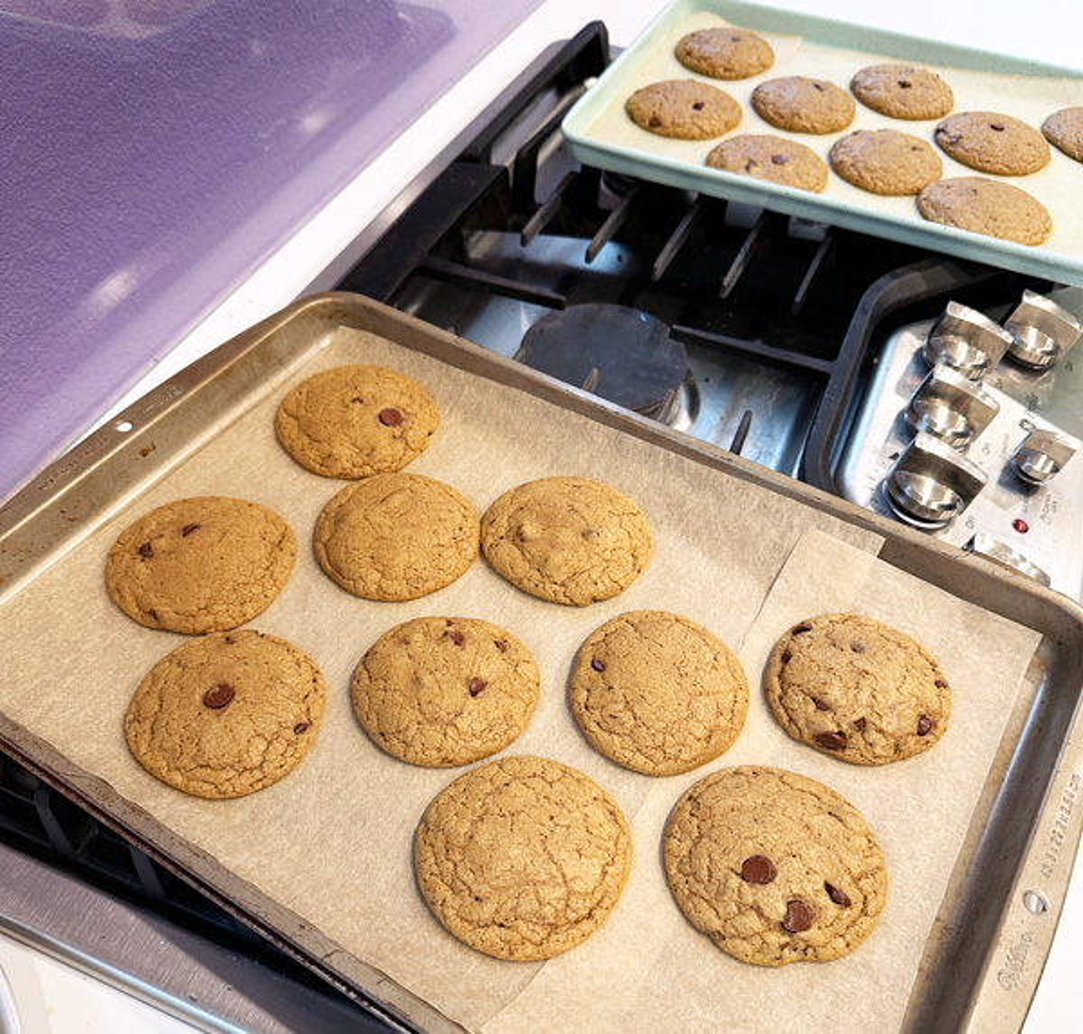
Next, the distance between the stove control knob near (932, 484) and the stove burner near (610, 356). Use m.
=> 0.191
How much length does the stove burner near (610, 356) have (m)?
=> 0.092
What's the camera depth reading for the cookie dough ball baked flat near (775, 867) (m)?
=> 0.570
Width across the stove control knob near (932, 484), please. Use m.
=> 0.049
width of the cookie dough ball baked flat near (775, 867) (m)?
=> 0.099
How far from the camera would you say the stove burner near (610, 356) is (m)?
=> 0.746
